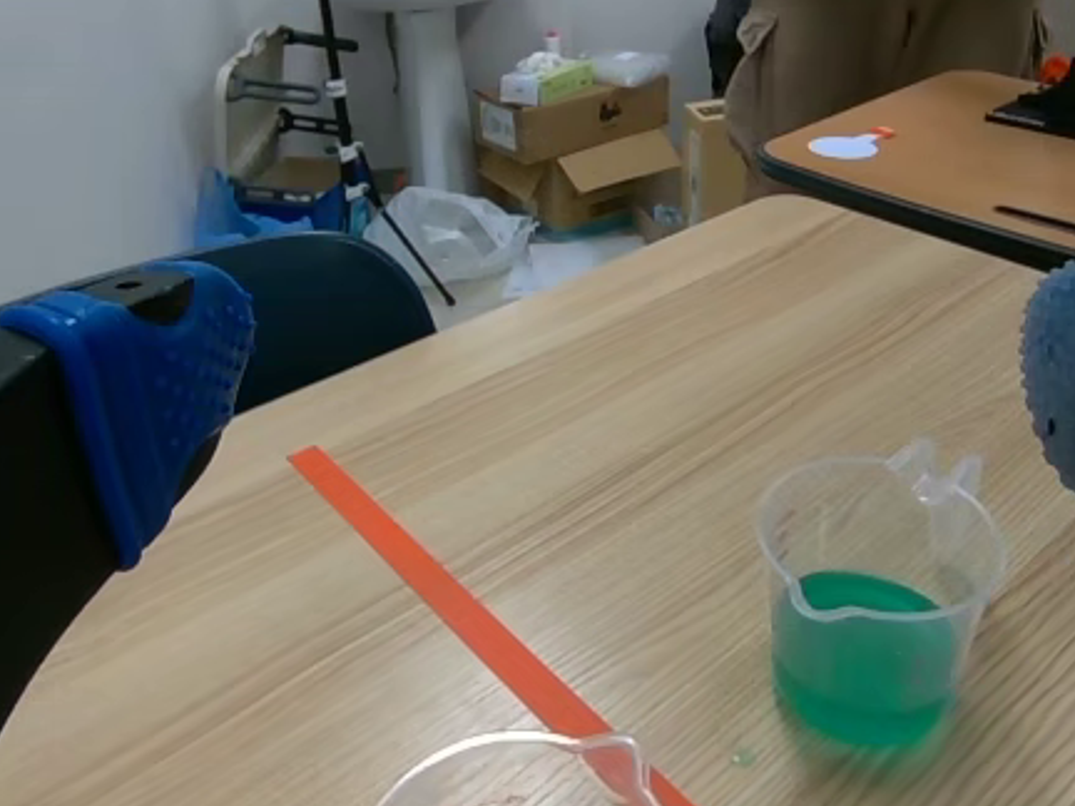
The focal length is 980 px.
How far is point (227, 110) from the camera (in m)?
2.243
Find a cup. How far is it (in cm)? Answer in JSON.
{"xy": [882, 546], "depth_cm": 43.4}
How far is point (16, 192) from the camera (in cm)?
135.0
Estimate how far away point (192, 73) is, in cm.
212.3
